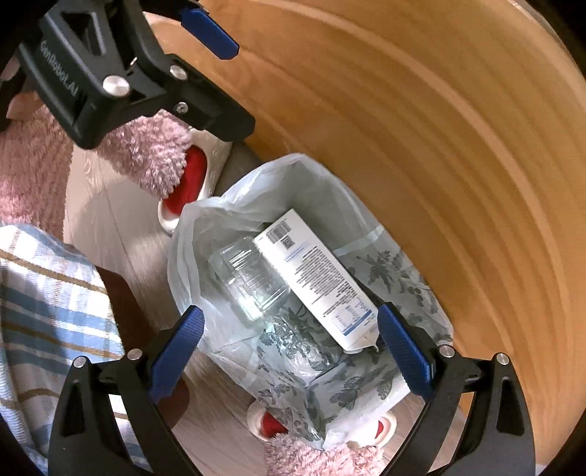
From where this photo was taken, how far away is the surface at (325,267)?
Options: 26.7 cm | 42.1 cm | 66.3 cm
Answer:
26.7 cm
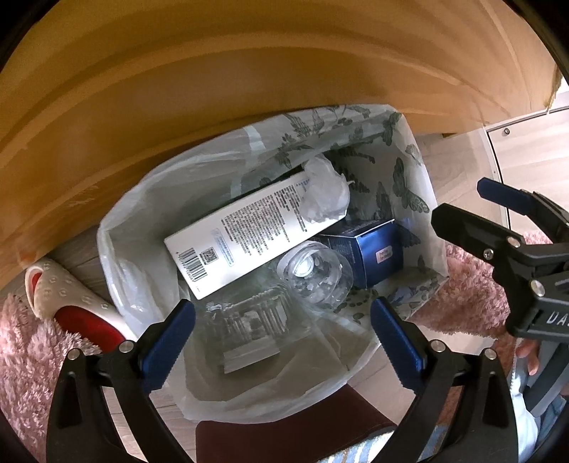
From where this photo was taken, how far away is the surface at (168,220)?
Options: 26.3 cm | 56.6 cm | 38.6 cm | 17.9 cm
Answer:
17.9 cm
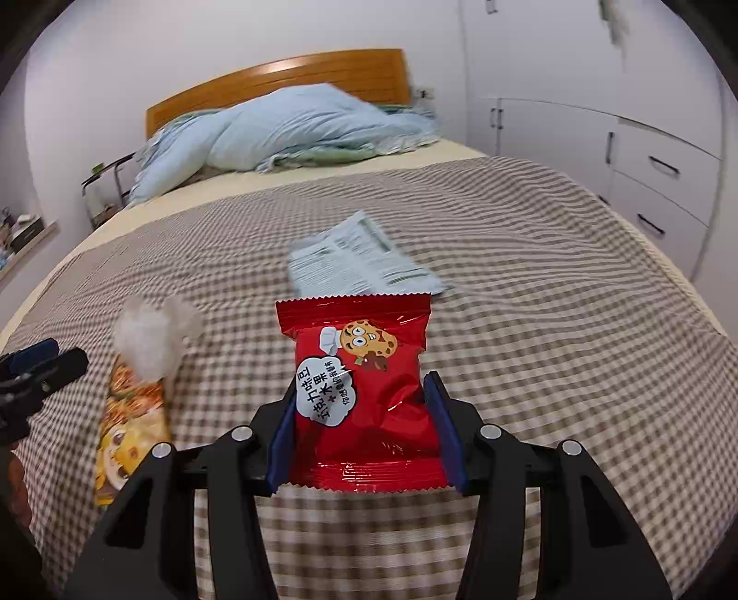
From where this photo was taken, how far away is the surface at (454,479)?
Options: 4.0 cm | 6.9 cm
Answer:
6.9 cm
